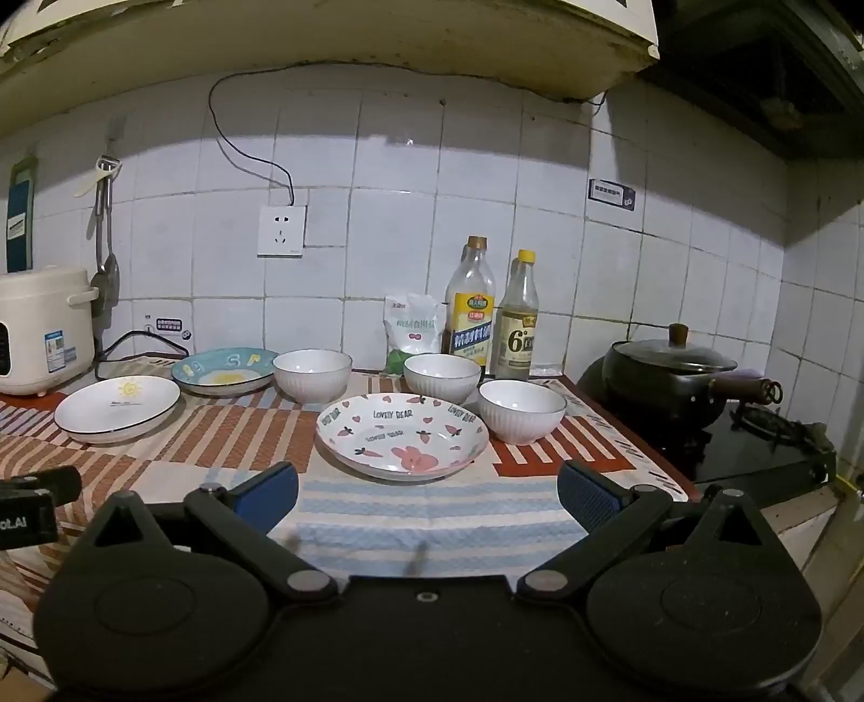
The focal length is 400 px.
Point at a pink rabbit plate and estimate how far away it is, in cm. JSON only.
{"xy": [403, 437], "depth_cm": 49.7}
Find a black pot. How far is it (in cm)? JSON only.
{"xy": [679, 381], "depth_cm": 56.0}
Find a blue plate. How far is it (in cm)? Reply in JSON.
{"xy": [238, 369], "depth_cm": 67.4}
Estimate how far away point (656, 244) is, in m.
0.76
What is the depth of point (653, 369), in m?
0.59
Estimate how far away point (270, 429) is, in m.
0.49
